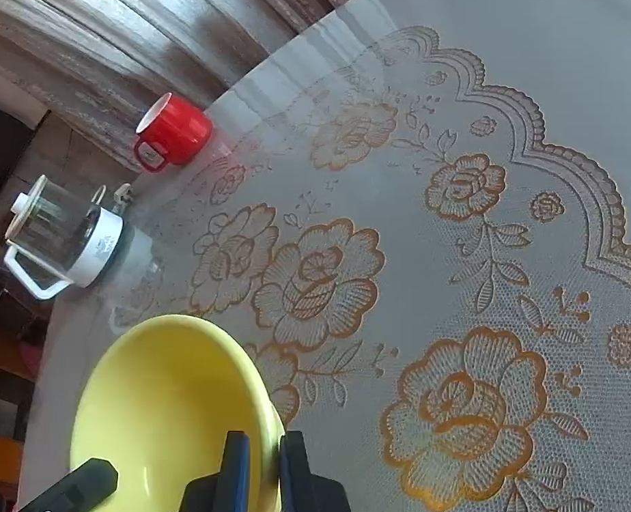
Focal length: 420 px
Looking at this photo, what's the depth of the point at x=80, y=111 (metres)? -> 1.567 metres.
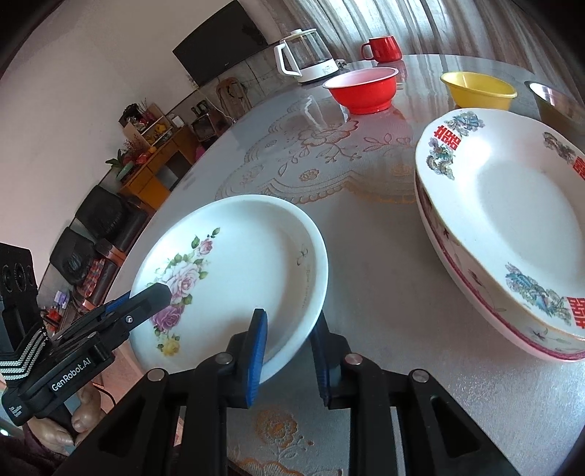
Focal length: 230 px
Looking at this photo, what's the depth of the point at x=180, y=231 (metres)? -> 0.178 metres.
